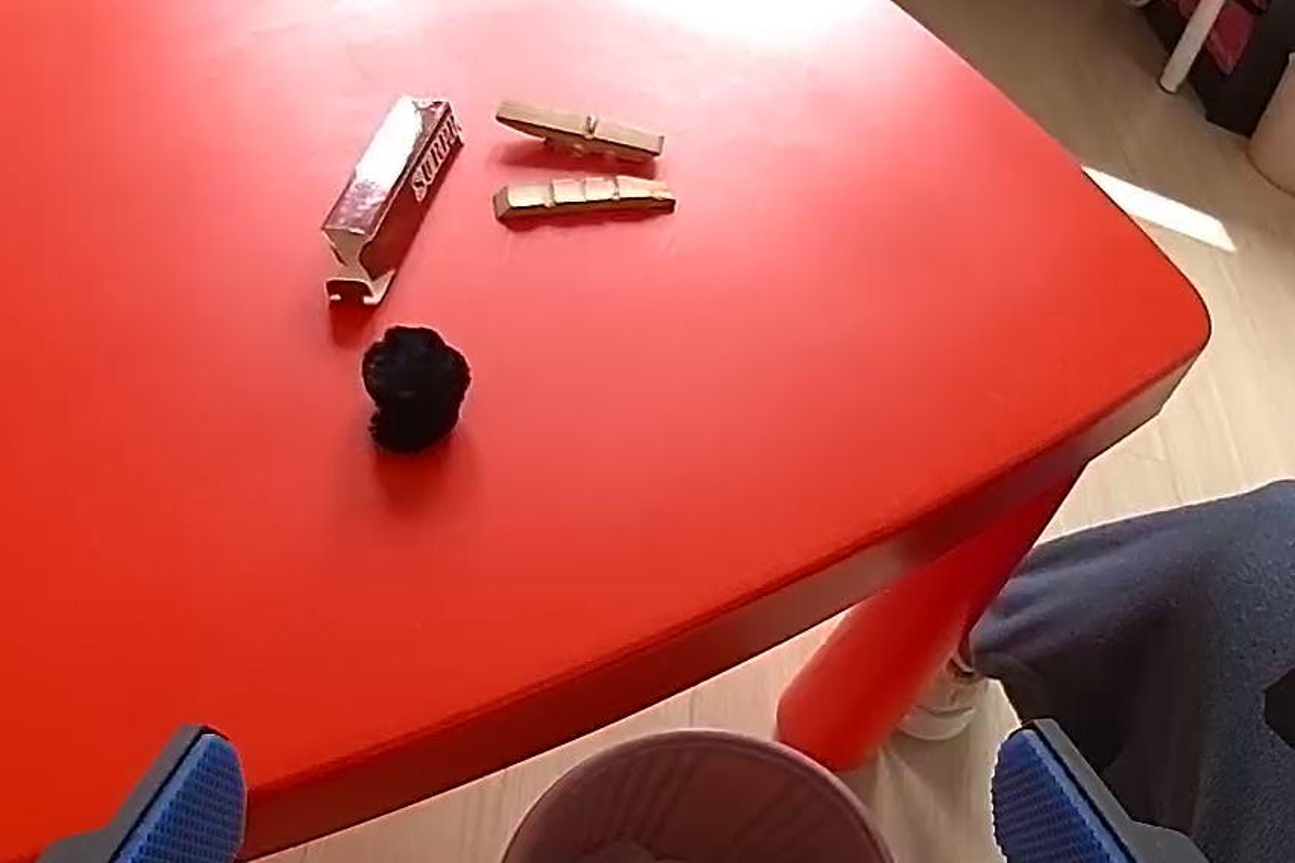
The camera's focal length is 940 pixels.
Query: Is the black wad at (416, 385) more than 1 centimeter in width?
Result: Yes.
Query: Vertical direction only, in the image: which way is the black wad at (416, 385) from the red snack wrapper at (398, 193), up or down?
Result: Down.
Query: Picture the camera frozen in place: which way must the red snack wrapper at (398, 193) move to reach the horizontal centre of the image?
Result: Right.
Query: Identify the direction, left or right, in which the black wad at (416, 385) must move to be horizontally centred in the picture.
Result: Right.
